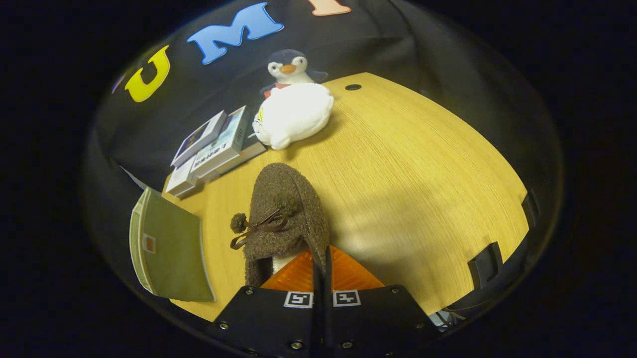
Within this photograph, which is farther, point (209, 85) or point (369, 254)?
point (209, 85)

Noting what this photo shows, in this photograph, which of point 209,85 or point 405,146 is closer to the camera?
point 405,146

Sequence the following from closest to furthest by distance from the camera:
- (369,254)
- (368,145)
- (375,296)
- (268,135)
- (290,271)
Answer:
(375,296) → (290,271) → (369,254) → (368,145) → (268,135)

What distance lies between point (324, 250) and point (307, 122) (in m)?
0.265

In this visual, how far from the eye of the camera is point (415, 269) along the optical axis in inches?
6.32

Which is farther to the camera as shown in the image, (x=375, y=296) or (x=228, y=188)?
(x=228, y=188)

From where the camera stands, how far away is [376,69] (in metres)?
0.481

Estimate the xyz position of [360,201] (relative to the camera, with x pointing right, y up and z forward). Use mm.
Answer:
(54, -27, 238)

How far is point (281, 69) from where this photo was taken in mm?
289

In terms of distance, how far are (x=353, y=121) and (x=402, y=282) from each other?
1.151 feet

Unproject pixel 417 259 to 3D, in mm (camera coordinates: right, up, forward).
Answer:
(123, -112, 168)

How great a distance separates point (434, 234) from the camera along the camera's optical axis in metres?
0.176

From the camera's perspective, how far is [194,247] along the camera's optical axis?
10.32 inches

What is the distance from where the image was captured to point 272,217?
0.468 feet

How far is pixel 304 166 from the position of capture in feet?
1.013

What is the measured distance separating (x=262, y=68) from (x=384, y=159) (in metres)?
0.634

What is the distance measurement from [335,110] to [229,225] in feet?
1.311

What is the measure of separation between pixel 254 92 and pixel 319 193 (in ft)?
2.022

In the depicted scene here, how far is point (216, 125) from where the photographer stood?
394mm

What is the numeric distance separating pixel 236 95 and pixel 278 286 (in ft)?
2.504

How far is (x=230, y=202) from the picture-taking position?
1.089 feet

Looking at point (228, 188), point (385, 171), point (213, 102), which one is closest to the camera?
point (385, 171)

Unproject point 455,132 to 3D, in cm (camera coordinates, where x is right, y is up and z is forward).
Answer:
(26.3, 12.1, 23.0)
